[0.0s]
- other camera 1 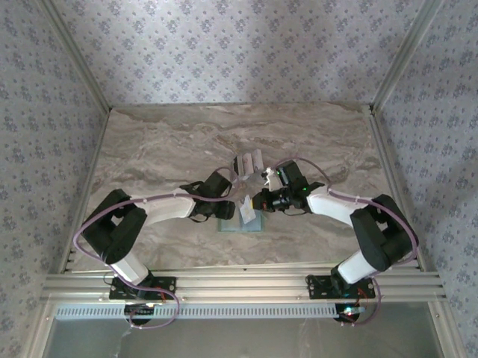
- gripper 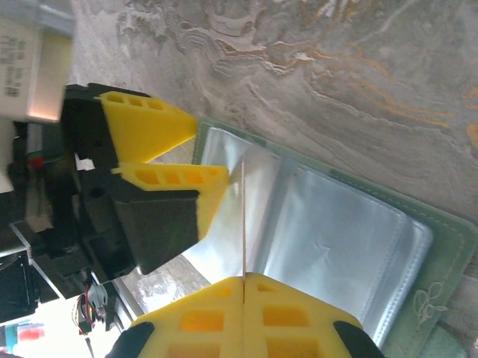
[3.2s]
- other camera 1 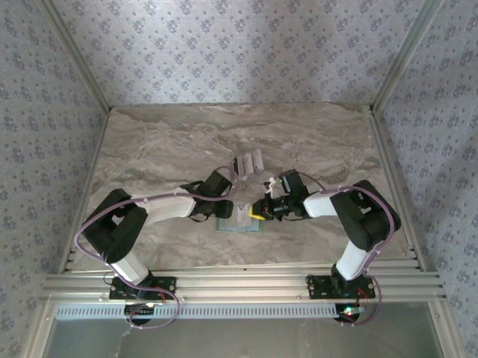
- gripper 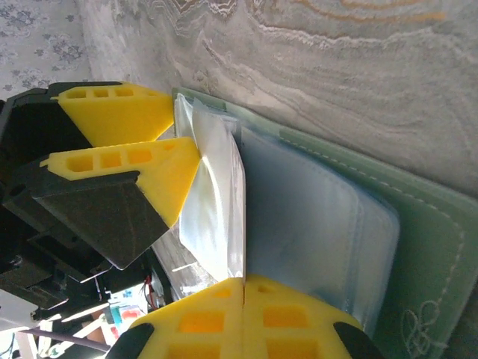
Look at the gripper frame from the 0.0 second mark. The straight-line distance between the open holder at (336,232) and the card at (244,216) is 5.8 centimeters.
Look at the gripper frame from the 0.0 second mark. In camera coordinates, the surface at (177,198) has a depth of 13.0 centimeters.
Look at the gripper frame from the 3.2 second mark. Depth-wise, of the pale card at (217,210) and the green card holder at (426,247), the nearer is the green card holder.
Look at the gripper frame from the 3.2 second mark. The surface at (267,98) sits 10.3 centimeters from the camera.
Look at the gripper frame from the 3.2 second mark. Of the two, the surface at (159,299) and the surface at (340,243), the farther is the surface at (159,299).
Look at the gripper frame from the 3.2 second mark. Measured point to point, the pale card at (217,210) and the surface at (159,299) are 32.5 centimeters apart.
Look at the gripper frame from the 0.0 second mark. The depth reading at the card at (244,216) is 17.4 centimeters.
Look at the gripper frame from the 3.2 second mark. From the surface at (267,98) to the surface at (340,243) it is 5.4 centimeters.
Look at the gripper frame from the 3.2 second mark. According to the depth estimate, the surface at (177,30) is 15.6 centimeters from the camera.
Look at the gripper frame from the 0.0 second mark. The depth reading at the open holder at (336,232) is 13.3 centimeters.
